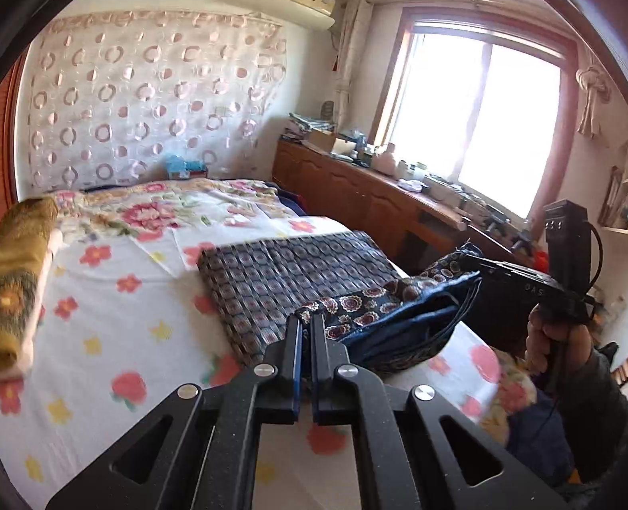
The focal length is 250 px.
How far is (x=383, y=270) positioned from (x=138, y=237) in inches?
14.99

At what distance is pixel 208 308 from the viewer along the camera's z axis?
0.247 m

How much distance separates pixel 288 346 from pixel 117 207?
119.2cm

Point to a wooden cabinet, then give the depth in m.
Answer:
(353,194), 1.618 m

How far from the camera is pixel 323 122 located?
1.991m

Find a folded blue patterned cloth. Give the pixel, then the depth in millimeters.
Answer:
[281,274], 291 millimeters

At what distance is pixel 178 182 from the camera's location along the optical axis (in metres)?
1.204

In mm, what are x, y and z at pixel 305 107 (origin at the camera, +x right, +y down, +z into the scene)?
(-74, -1424, 2067)

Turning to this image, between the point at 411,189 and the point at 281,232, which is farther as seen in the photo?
the point at 411,189

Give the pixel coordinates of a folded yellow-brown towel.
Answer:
(17, 282)

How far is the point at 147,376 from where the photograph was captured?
15.7 centimetres

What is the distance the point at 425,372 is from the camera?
0.808 ft

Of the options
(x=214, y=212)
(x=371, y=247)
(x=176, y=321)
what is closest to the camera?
(x=176, y=321)

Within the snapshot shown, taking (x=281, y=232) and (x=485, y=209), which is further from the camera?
(x=485, y=209)

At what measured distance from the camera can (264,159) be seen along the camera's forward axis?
2.135 m

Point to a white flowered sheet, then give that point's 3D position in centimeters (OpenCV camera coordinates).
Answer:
(113, 314), at (-21.1, 6.1, 19.1)

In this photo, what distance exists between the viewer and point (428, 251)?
4.530 feet

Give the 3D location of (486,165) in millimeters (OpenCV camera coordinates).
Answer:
(1173, -615, 1288)

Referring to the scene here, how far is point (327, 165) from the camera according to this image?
5.712 feet

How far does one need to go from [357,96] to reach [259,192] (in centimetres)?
133.7

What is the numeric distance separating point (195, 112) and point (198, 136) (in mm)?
213
